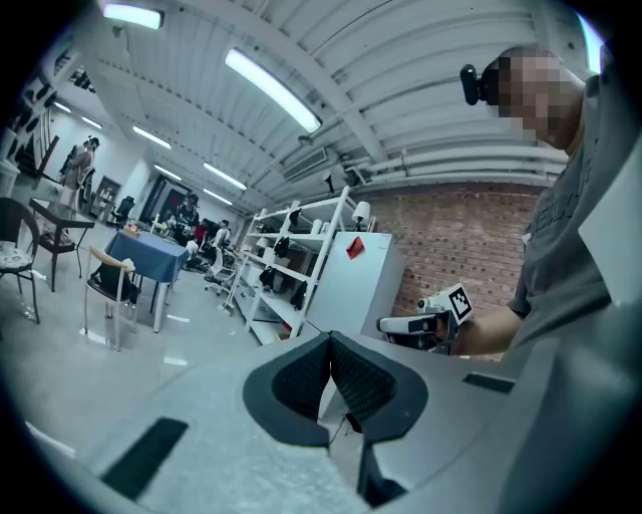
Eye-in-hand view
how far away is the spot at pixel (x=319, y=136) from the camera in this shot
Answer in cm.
It's roughly 182.9 centimeters from the lens.
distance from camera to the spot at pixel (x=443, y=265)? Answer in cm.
Somewhere near 118.2 centimeters.
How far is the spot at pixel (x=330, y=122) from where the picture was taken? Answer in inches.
61.8 inches.
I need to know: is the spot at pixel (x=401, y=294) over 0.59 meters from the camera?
Yes.
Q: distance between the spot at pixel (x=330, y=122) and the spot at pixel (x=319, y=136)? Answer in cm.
About 29.8 centimeters, straight-line.
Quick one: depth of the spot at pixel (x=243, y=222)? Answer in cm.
584.3 centimeters.
